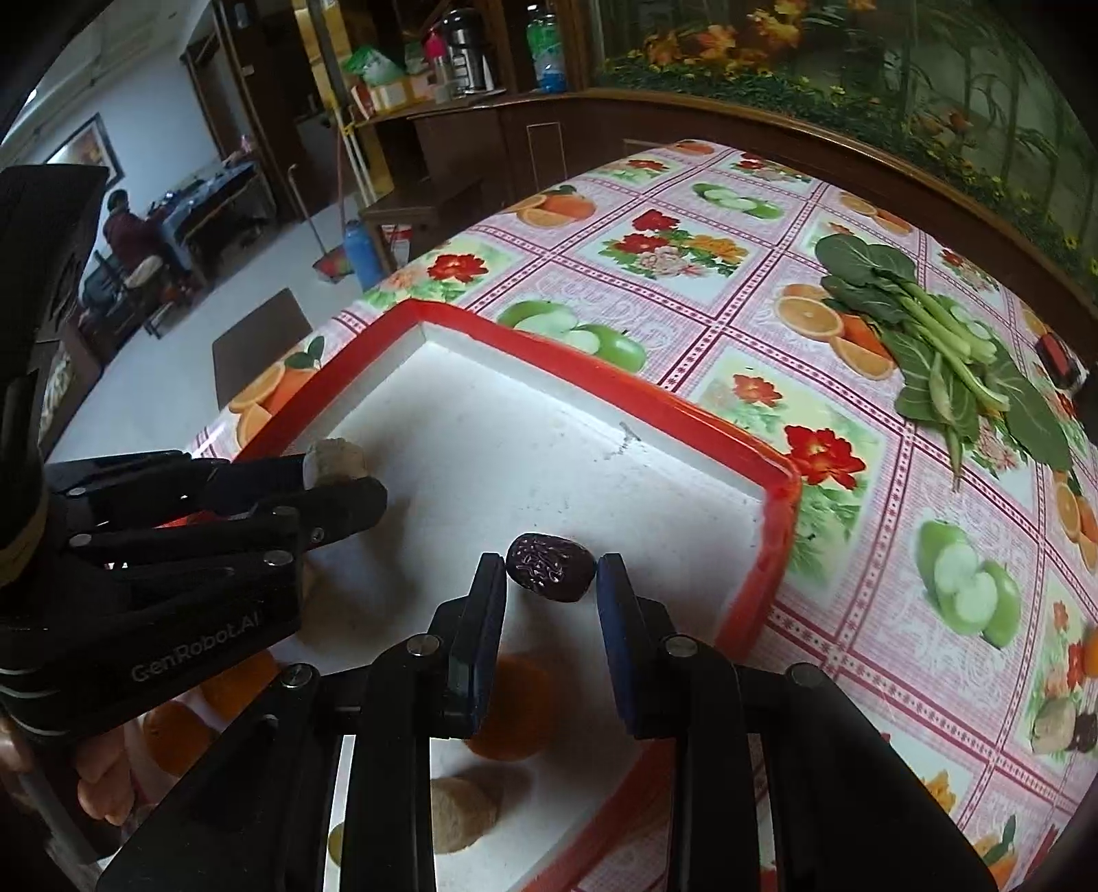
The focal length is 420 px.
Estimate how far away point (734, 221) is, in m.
0.27
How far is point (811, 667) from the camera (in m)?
0.06
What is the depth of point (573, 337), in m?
0.21
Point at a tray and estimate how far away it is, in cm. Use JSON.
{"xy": [493, 435], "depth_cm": 17.9}
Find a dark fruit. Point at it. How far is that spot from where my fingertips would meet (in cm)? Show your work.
Where the fingertips would meet: pixel (549, 573), depth ≈ 12.9 cm
Dark fruit: pixel (554, 568), depth ≈ 11.4 cm
Ahead = object depth − fingertip depth = 11.4 − 12.9 = -1.5 cm
Right of the fingertips ≈ 0.1 cm
Down from the fingertips ≈ -0.6 cm
Straight-line distance = √(ahead² + right² + down²) = √((-1.5)² + 0.1² + (-0.6)²) = 1.6 cm
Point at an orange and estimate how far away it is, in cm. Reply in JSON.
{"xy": [814, 320], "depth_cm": 20.3}
